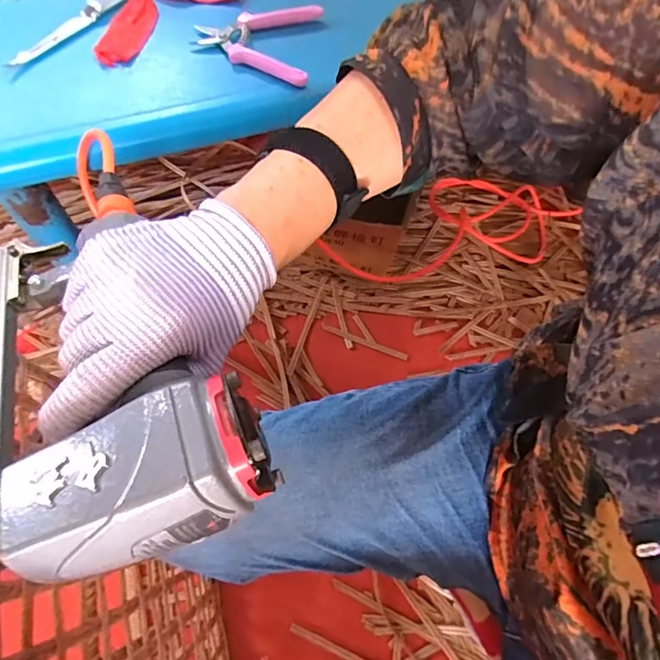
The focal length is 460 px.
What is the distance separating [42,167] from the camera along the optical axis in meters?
0.464

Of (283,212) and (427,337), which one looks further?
(427,337)

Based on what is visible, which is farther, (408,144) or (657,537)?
(408,144)

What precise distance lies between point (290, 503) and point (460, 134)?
294mm

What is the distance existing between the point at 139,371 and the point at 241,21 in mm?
490

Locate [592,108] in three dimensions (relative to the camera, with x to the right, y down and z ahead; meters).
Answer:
(0.137, -0.116, 0.247)

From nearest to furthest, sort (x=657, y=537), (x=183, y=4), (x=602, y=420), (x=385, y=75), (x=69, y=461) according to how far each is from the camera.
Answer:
1. (x=69, y=461)
2. (x=657, y=537)
3. (x=602, y=420)
4. (x=385, y=75)
5. (x=183, y=4)

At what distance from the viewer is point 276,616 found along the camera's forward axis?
0.753 metres

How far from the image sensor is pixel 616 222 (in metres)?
0.241

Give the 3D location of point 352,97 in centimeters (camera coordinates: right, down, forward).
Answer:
(1.4, -14.6, 29.0)

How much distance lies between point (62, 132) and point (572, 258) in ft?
3.219

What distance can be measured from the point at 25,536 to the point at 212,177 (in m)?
0.941

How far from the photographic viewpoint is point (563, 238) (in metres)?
1.031

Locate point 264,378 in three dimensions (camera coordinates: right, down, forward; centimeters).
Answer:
(-13.0, 9.4, 89.9)

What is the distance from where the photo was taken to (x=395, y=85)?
287 millimetres

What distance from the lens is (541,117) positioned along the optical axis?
0.877ft

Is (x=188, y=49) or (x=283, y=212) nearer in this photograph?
(x=283, y=212)

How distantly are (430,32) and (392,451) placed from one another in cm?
29.7

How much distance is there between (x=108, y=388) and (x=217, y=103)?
15.61 inches

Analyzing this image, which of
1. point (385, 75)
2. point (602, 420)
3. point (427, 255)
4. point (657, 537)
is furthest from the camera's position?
point (427, 255)

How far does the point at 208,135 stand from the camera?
0.499m

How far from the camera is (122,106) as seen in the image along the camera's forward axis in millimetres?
482

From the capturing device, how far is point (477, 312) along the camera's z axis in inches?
38.19
